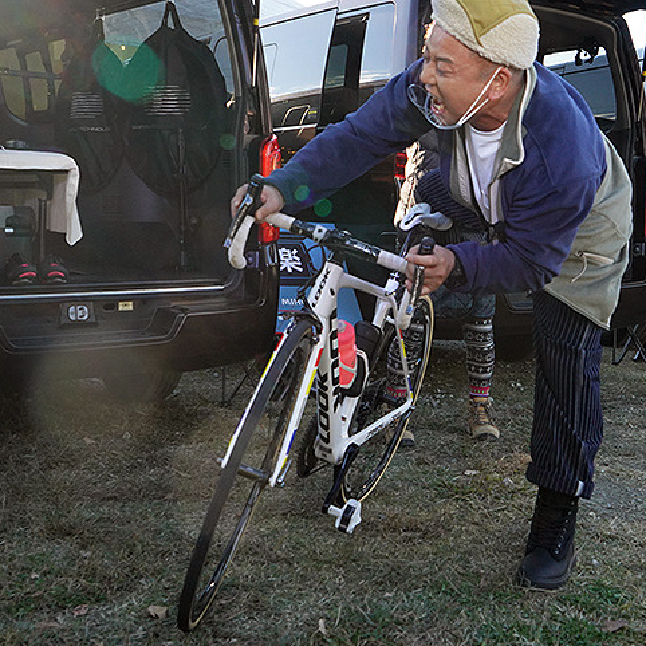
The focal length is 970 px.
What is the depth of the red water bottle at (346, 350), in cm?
266.4
